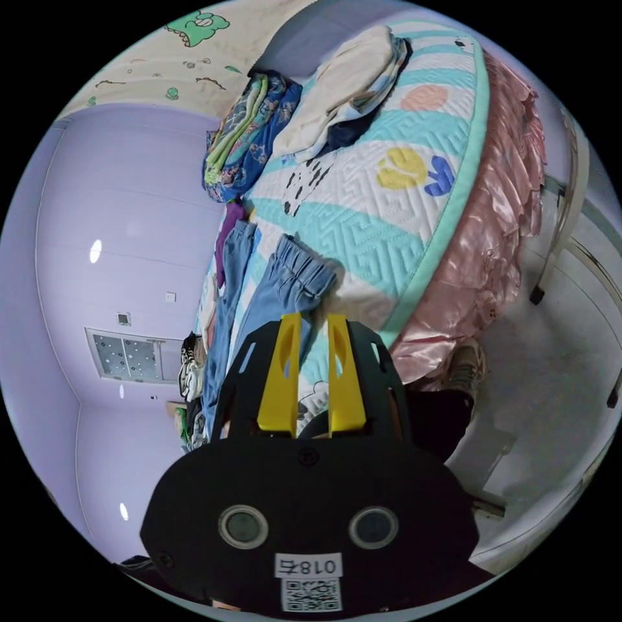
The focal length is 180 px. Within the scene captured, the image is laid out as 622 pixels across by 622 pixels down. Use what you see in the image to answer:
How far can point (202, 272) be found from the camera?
181.1 cm

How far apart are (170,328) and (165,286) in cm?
59.8

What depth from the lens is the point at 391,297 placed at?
195 mm

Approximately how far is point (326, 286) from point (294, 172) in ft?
1.368

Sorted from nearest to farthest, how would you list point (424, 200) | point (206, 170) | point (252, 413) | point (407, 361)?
point (252, 413) → point (424, 200) → point (407, 361) → point (206, 170)

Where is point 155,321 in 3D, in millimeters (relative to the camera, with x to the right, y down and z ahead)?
(-1920, 50, 1806)

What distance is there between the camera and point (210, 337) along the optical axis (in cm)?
95.1

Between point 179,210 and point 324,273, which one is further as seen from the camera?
point 179,210

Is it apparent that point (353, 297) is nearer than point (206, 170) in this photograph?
Yes

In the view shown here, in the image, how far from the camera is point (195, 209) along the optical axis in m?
1.426

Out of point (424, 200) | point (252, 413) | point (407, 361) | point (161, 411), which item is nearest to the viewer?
point (252, 413)

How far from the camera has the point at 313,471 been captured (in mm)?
42

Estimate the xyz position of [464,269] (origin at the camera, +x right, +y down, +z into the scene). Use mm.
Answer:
(204, -64, 188)

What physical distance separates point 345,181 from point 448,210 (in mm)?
142

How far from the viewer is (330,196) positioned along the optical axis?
233 mm

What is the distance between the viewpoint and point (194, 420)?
1.117 meters

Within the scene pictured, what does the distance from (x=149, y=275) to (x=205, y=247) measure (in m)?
0.706

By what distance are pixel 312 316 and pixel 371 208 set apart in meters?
0.155

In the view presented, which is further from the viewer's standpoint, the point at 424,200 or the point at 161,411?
the point at 161,411

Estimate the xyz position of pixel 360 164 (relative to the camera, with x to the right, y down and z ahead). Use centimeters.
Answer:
(6.8, -20.6, 19.1)

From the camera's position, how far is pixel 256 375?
3.02 inches

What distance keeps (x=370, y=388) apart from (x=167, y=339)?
9.089ft

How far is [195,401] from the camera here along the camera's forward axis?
1.139 m
